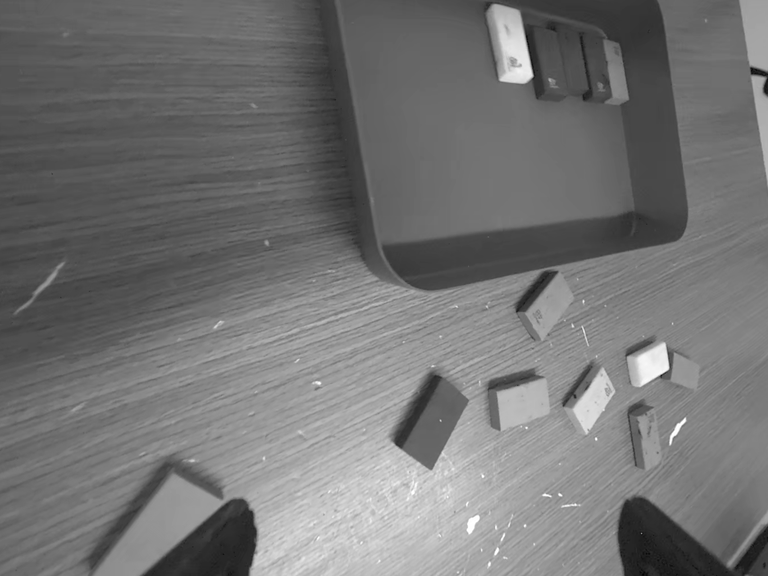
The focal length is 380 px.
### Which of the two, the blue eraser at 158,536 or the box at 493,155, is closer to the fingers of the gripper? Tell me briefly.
Should be the blue eraser.

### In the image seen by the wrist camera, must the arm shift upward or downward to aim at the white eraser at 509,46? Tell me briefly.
Up, in its own frame.

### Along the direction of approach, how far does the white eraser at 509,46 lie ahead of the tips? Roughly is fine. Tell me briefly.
241 millimetres.

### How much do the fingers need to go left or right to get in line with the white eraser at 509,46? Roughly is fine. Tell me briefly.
Should be 53 millimetres right.

